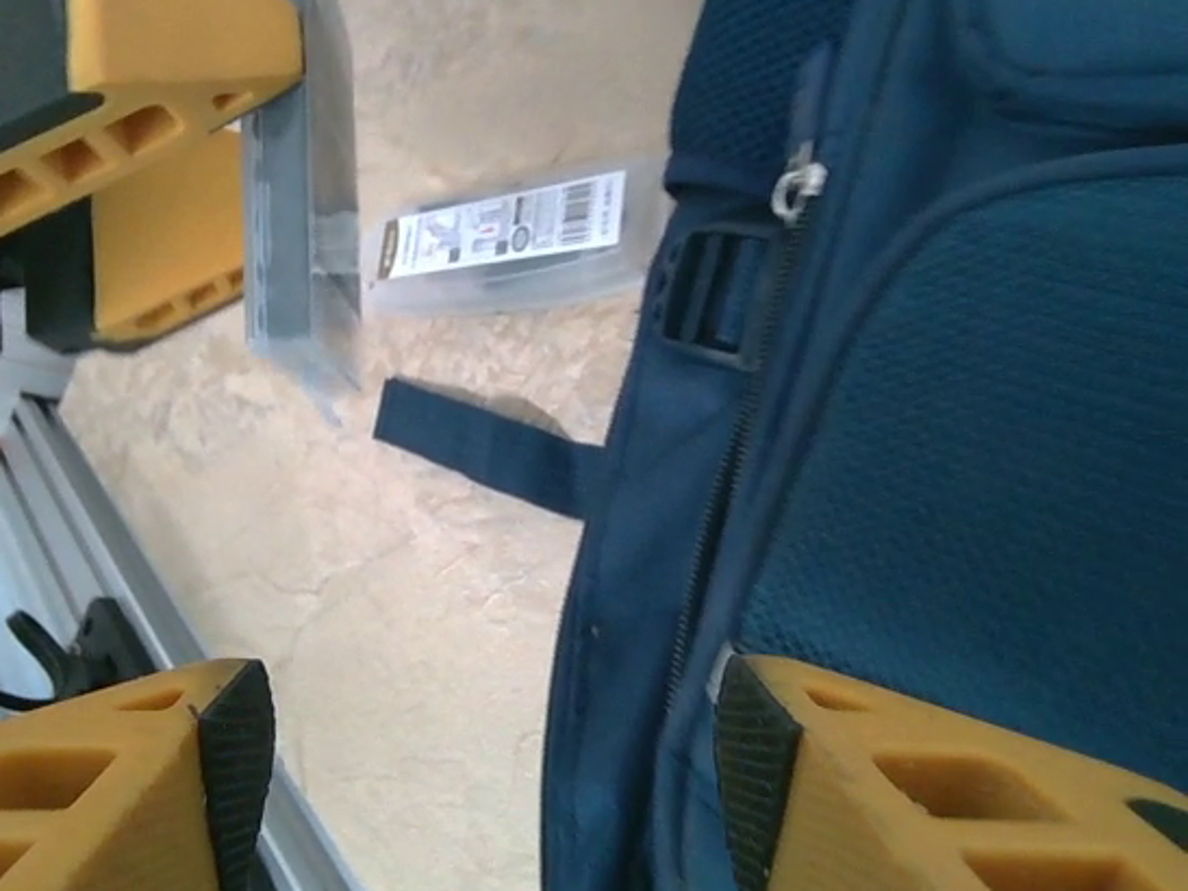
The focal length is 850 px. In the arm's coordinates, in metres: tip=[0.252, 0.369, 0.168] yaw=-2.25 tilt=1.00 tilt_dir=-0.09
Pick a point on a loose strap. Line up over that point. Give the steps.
Loose strap: at (483, 442)
Going straight down, the gripper lands at: (916, 684)
Offset right in the image ≈ -0.127 m
Offset up in the image ≈ 0.079 m
Image right, in the arm's axes = (cos(yaw), sin(yaw)) = (cos(-2.25), sin(-2.25)) = (-0.628, -0.778)
Image up, in the arm's axes = (-sin(yaw), cos(yaw)) = (0.778, -0.628)
Move = offset right * image right + offset up * image up = -0.127 * (-0.628, -0.778) + 0.079 * (0.778, -0.628) = (0.141, 0.049) m
New position = tip + move = (0.252, 0.369) + (0.141, 0.049) = (0.393, 0.418) m
Distance to move = sqrt(0.141^2 + 0.049^2) = 0.149 m
Lined up already (within 0.02 m)? 0.149 >= 0.02, so no
